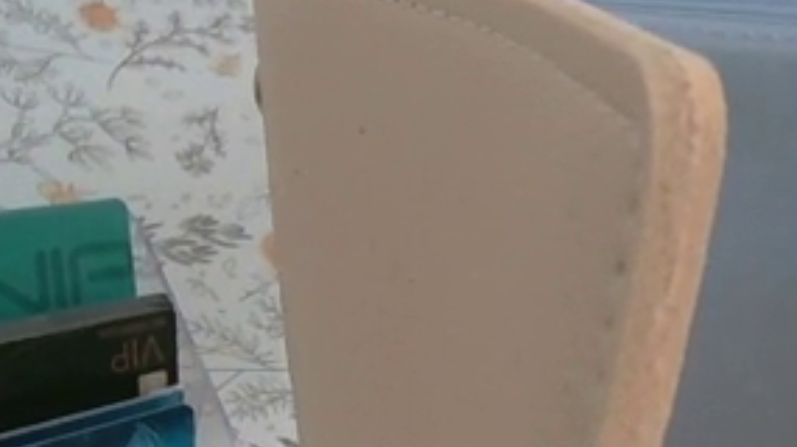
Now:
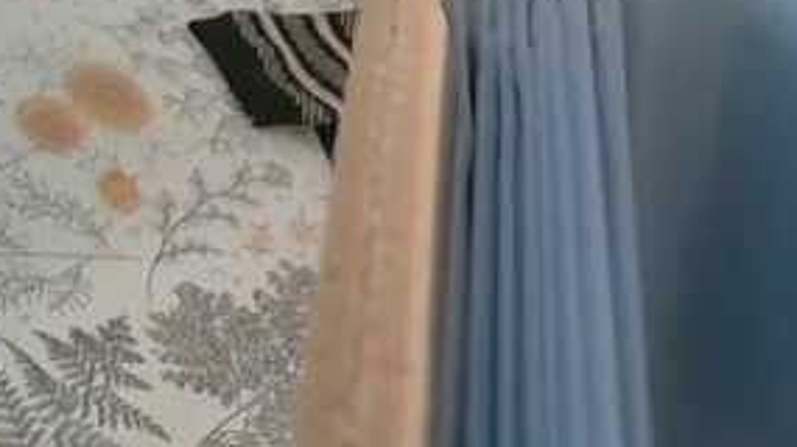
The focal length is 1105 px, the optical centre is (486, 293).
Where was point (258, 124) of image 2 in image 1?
hidden
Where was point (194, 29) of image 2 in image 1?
hidden
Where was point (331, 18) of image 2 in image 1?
hidden
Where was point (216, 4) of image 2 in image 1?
hidden
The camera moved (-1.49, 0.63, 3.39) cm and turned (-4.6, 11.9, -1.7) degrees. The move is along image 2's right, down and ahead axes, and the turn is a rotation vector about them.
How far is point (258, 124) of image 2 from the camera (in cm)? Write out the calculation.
Match in image 1: hidden, so can't triangulate
Depth by eye: about 54.8 cm
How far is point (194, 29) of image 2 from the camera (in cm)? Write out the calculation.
Match in image 1: hidden, so can't triangulate
Depth by eye: about 55.9 cm
